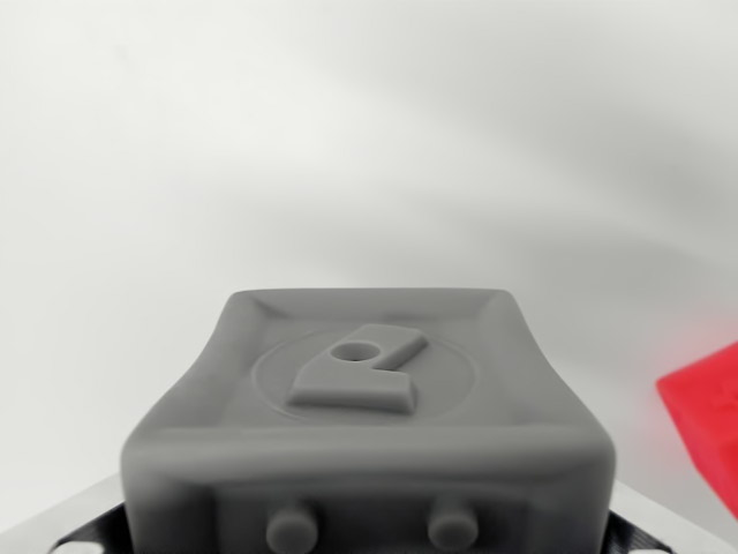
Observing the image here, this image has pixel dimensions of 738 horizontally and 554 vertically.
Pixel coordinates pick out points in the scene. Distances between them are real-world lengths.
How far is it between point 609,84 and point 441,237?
0.298 feet

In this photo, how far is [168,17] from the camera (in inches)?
9.13

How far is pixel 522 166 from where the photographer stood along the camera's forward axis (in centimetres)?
24.7

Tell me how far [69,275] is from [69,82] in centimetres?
8.2

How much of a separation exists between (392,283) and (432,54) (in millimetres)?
97

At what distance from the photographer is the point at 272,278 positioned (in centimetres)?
26.1

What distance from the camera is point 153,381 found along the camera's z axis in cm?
27.6

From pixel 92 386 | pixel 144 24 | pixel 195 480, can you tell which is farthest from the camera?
pixel 92 386

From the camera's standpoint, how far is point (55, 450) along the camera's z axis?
287 millimetres

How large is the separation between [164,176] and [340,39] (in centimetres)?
9.3

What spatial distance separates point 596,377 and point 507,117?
12.7 cm

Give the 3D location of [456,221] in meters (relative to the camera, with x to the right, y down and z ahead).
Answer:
(0.034, -0.025, 0.254)

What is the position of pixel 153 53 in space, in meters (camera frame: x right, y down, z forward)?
(-0.090, -0.090, 0.236)

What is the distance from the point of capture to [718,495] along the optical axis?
25.7 cm

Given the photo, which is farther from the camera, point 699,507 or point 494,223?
point 699,507

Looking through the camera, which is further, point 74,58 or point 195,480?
point 74,58

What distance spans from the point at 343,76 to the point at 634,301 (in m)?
0.161

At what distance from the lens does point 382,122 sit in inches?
9.54

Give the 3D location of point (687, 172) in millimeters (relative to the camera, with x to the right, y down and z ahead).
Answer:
(130, -45, 247)

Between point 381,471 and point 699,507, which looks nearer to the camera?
point 381,471

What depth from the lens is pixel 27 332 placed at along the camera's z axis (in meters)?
0.270

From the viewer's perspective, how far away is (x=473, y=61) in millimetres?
236

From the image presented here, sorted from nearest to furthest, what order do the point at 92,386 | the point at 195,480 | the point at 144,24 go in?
the point at 195,480 < the point at 144,24 < the point at 92,386
